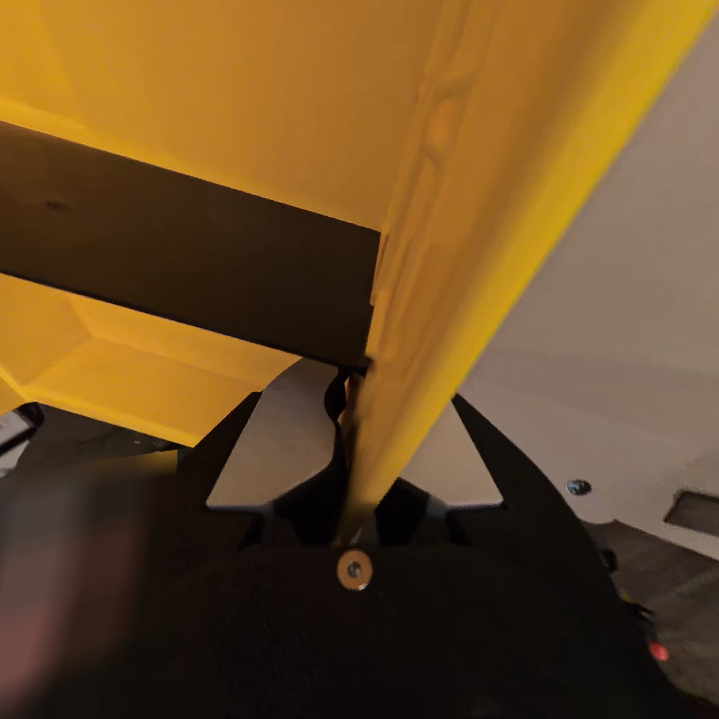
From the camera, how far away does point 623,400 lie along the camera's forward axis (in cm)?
37.7

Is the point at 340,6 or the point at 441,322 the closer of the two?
the point at 441,322

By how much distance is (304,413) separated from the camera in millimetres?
88

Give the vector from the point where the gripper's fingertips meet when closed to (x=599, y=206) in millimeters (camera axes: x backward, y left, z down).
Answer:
(-146, -233, -142)

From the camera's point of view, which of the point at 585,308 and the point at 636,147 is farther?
the point at 585,308

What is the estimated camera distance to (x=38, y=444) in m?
0.499

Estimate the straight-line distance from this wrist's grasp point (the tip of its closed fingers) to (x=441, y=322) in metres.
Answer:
0.100

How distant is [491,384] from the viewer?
1.374 feet

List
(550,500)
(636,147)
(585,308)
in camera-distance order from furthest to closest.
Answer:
1. (585,308)
2. (636,147)
3. (550,500)

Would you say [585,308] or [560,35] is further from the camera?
[585,308]

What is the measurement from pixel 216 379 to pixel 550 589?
206 mm

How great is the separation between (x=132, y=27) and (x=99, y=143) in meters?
0.042

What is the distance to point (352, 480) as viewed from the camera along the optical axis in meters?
0.079

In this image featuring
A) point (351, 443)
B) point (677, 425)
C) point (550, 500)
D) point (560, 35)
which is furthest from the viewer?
point (677, 425)

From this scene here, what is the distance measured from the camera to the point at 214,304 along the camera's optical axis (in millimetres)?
74

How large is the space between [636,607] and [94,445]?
7.560 feet

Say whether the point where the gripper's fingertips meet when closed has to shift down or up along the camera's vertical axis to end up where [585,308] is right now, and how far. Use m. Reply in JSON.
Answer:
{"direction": "up", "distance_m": 0.051}

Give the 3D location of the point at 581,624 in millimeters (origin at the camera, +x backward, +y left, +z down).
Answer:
(-46, -34, 40)

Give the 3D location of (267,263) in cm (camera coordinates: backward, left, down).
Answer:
(-9.0, 2.8, -2.9)

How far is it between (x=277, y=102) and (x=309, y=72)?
1.4cm

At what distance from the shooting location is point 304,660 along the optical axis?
0.041m

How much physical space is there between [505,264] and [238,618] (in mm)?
62

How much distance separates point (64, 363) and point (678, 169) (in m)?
0.500

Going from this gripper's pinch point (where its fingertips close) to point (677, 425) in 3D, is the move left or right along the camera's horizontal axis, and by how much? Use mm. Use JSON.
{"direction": "right", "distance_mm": 394}

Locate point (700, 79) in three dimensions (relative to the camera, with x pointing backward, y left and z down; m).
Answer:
(-0.236, -0.267, -0.219)

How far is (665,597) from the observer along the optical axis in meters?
1.461

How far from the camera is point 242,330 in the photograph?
72mm
